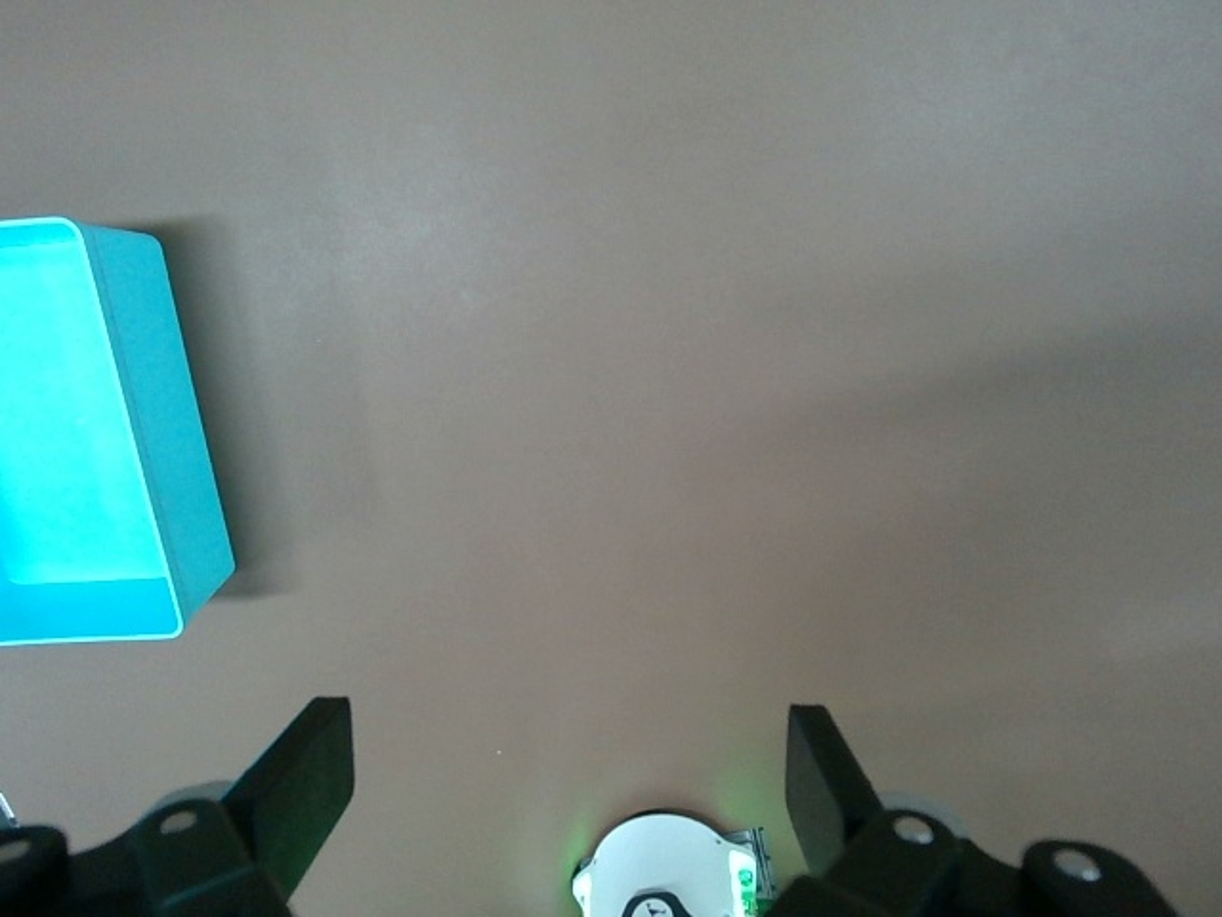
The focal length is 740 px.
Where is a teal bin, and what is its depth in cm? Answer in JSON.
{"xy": [117, 553], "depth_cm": 67.7}
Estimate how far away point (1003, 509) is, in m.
0.638
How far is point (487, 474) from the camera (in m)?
0.644
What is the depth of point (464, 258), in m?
0.594
